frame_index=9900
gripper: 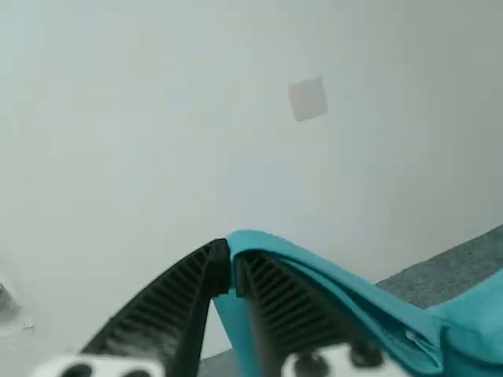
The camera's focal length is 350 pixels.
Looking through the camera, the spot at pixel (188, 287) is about 0.104 m away.
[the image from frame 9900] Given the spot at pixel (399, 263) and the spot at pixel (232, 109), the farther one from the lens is the spot at pixel (399, 263).
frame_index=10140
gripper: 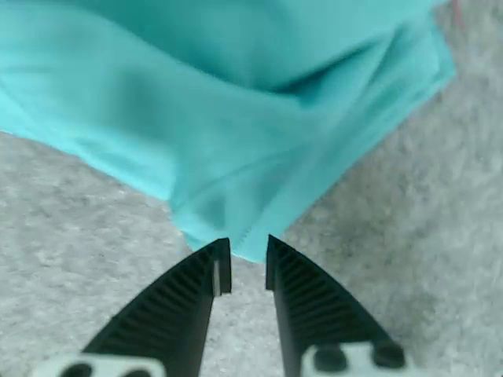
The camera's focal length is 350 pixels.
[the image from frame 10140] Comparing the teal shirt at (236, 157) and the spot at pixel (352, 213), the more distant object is the spot at pixel (352, 213).
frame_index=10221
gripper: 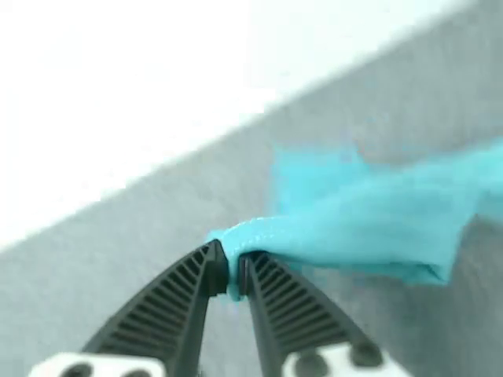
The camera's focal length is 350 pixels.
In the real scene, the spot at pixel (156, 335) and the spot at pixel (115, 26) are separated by 0.410 m, point to point.
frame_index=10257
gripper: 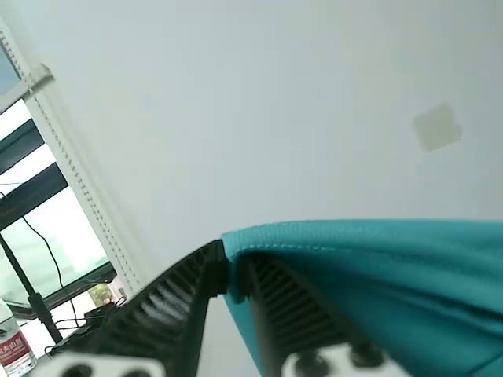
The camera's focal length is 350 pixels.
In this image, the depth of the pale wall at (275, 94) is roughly 0.568 m.
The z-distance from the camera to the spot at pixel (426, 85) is 0.533 m.
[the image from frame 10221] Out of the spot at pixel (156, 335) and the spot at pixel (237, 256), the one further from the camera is the spot at pixel (237, 256).
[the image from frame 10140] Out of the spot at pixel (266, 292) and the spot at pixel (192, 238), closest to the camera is the spot at pixel (192, 238).
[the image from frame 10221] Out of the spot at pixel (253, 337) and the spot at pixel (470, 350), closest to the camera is the spot at pixel (470, 350).
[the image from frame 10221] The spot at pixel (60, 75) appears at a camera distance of 0.422 m.
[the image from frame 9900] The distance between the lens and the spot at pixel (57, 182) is 0.514 m.
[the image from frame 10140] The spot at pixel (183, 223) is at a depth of 0.155 m.
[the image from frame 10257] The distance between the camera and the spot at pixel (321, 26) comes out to 0.550 m.
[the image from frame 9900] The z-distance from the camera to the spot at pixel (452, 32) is 0.575 m.
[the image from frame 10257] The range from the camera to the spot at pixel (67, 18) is 0.628 m.
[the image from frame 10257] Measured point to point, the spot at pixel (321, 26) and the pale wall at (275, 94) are 0.121 m apart.
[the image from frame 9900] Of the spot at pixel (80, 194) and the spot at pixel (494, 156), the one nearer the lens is the spot at pixel (80, 194).
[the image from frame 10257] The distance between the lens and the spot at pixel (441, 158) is 0.545 m.
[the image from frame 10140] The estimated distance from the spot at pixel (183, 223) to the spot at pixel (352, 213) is 0.078 m.
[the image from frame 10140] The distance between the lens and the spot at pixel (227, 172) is 0.147 m.
